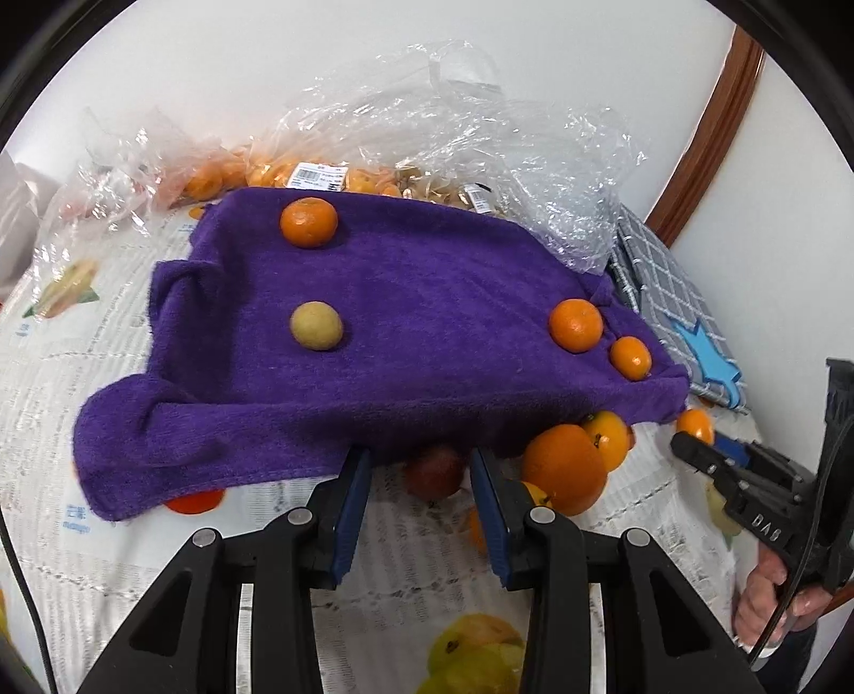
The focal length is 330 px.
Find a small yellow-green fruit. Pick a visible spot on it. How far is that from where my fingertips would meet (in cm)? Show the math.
Where the fingertips would meet: pixel (422, 456), depth: about 13.1 cm
Small yellow-green fruit: pixel (315, 324), depth: about 14.8 cm
Forward = object depth - fingertip depth = 14.8 - 13.1 = 1.7 cm
Right of the fingertips: about -5.0 cm
Down from the fingertips: about -5.6 cm
Distance = sqrt(forward^2 + right^2 + down^2) = sqrt(1.7^2 + (-5.0)^2 + (-5.6)^2) = 7.7 cm
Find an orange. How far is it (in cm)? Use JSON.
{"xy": [576, 326], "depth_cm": 20.9}
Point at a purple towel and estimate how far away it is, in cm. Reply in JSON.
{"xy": [443, 297], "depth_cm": 22.2}
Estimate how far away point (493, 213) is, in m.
0.32
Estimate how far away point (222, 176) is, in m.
0.26
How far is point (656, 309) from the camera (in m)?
0.32
